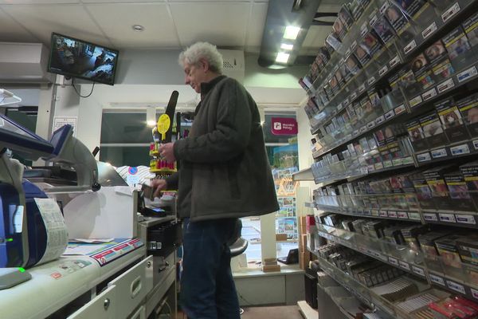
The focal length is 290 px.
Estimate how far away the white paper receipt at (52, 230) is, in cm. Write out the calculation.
Opposite edges: (50, 198), (52, 260)
Actual size ≈ 18.4 cm
Size in pixels = √((52 - 50)² + (260 - 198)²) = 62 px
Depth = focal length · actual size / size in pixels = 290 · 18.4 / 62 = 86.1 cm
